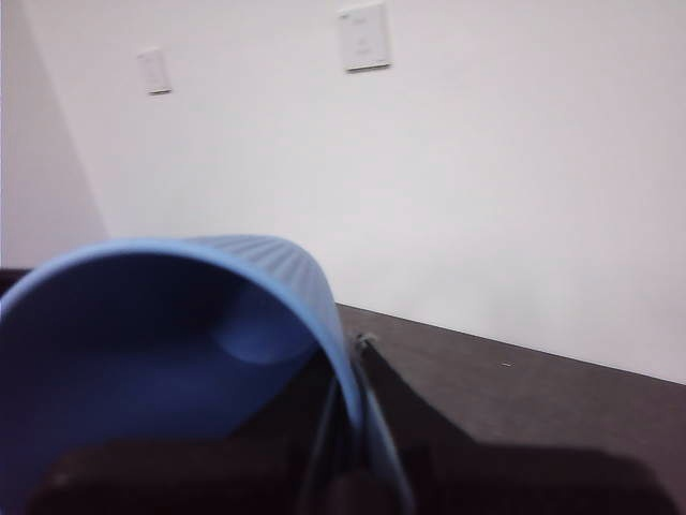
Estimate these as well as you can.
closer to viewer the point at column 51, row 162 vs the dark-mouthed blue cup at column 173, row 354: the dark-mouthed blue cup at column 173, row 354
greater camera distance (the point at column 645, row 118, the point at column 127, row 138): the point at column 127, row 138
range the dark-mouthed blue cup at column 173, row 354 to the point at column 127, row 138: 114.7 centimetres
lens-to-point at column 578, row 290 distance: 72.5 centimetres
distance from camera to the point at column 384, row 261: 91.6 centimetres
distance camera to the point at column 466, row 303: 85.4 centimetres
